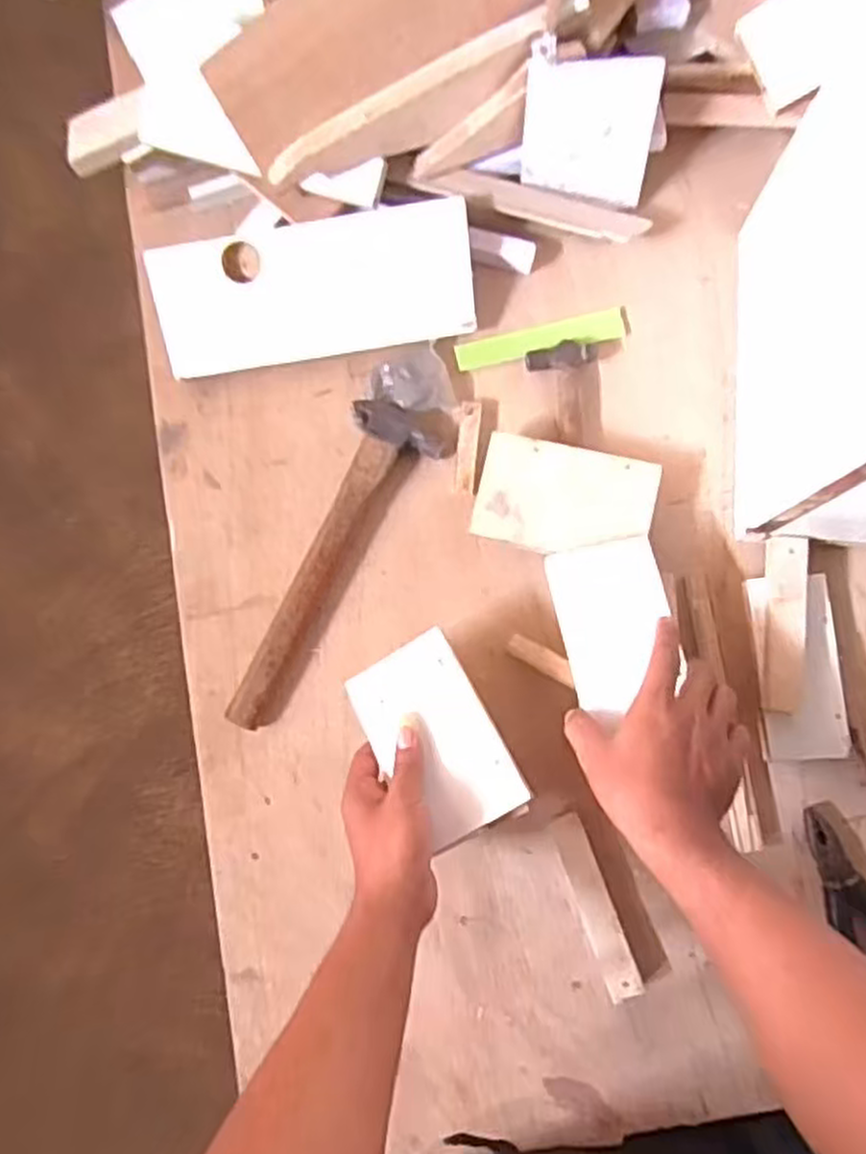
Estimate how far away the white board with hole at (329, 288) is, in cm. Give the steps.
Edge pixels: (157, 319), (473, 265)
Actual size ≈ 29.3 cm
Size in the image = sqrt((473 - 157)^2 + (319 - 265)^2) = 321 px
Focal length ≈ 760 px
Distance = focal length * actual size / size in the image = 760 * 29.3 / 321 = 69.4 cm
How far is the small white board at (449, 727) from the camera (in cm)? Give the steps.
Edge pixels: (383, 658), (481, 829)
Actual size ≈ 15.1 cm
Size in the image = sqrt((481 - 383)^2 + (829 - 658)^2) = 197 px
Distance = focal length * actual size / size in the image = 760 * 15.1 / 197 = 58.3 cm
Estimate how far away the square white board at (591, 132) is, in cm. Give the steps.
Edge pixels: (612, 57), (612, 207)
Actual size ≈ 13.3 cm
Size in the image = 207 - 57 = 150 px
Distance = focal length * actual size / size in the image = 760 * 13.3 / 150 = 67.4 cm
